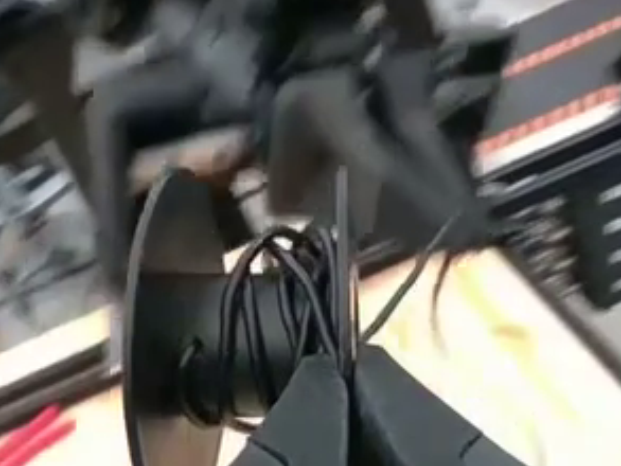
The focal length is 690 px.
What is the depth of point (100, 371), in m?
0.808
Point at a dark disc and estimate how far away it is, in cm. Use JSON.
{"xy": [179, 244], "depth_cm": 15.3}
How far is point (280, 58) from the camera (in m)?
0.253
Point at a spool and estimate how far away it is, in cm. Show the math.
Location: (183, 397)
Opposite edges: (123, 345), (289, 345)
Apparent span = 289 - 123 = 166 px
Actual span ~ 3.2 cm
Distance from the camera = focal length * actual span / apparent span = 690 * 3.2 / 166 = 13.3 cm
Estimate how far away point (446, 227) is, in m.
0.226
